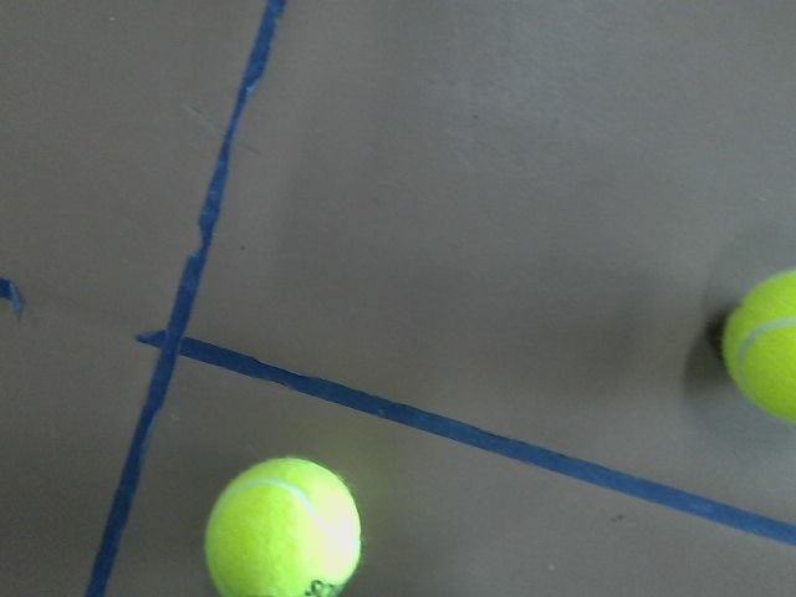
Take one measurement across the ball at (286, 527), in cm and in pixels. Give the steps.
True size ≈ 6.6 cm
Edge pixels: (207, 527), (360, 527)
Size in the image = 360 − 207 = 153 px
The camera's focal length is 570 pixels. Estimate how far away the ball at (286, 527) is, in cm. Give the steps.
Depth = focal length × true size / size in the image = 570 × 6.6 / 153 = 24.6 cm
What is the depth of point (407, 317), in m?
0.298
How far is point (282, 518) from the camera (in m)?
0.240
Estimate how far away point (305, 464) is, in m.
0.267
